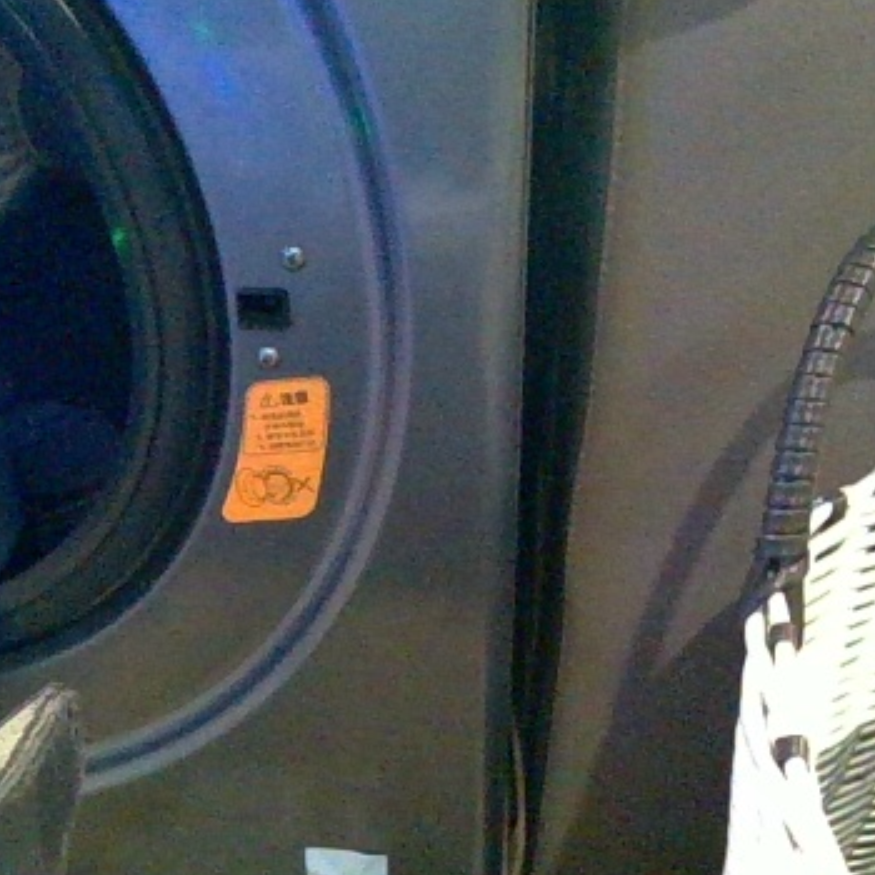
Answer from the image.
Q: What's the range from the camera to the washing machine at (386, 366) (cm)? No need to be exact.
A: Approximately 35 cm
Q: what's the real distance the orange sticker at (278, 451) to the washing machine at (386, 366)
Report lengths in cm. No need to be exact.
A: Approximately 5 cm
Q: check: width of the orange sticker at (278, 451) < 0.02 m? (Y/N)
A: N
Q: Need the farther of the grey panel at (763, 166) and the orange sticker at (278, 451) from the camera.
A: The orange sticker
